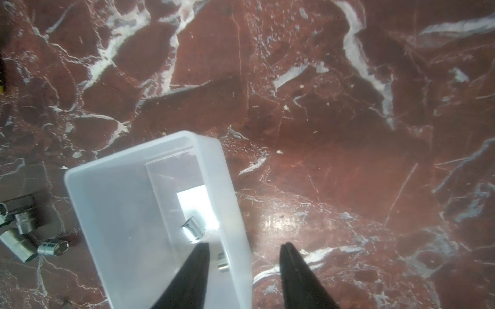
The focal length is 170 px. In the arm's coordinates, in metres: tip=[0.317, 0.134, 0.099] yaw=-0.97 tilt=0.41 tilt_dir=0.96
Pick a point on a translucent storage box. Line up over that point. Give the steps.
Translucent storage box: pixel (134, 252)
Spot straight below the gripper: (257, 197)
Error right in the image ≈ -0.113 m
Error up in the image ≈ -0.045 m
Image right, in the arm's axes = (cos(yaw), sin(yaw)) = (cos(-0.97), sin(-0.97)) = (0.565, -0.825)
Image up, in the arm's axes = (-sin(yaw), cos(yaw)) = (0.825, 0.565)
Move = error right × image right + error up × image up = -0.113 × (0.565, -0.825) + (-0.045) × (0.825, 0.565) = (-0.101, 0.068) m
Goal = tip + move = (0.317, 0.134) + (-0.101, 0.068) = (0.216, 0.202) m
Length of the move = √((-0.101)² + 0.068²) = 0.122 m
Lined up already (within 0.02 m)? 0.122 ≥ 0.02, so no
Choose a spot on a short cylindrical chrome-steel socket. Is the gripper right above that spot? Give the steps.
Short cylindrical chrome-steel socket: pixel (54, 247)
Spot straight below the gripper: (257, 197)
Error right in the image ≈ -0.254 m
Error up in the image ≈ -0.071 m
Image right, in the arm's axes = (cos(yaw), sin(yaw)) = (cos(-0.97), sin(-0.97)) = (0.565, -0.825)
Image up, in the arm's axes = (-sin(yaw), cos(yaw)) = (0.825, 0.565)
Move = error right × image right + error up × image up = -0.254 × (0.565, -0.825) + (-0.071) × (0.825, 0.565) = (-0.202, 0.169) m
Goal = tip + move = (0.317, 0.134) + (-0.202, 0.169) = (0.115, 0.303) m
Length of the move = √((-0.202)² + 0.169²) = 0.263 m
Lined up (within 0.02 m)? 0.263 ≥ 0.02, so no
